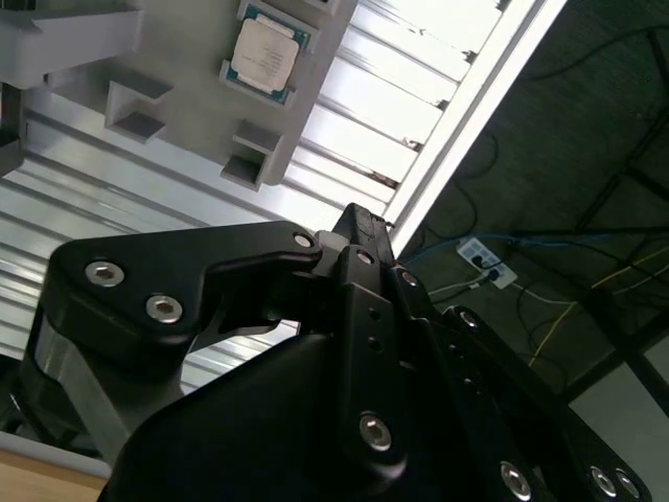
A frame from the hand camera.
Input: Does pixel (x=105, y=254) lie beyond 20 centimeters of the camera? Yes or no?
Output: No
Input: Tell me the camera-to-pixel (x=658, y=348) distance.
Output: Around 112.2 centimeters
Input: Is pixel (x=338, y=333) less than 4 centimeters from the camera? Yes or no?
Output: No
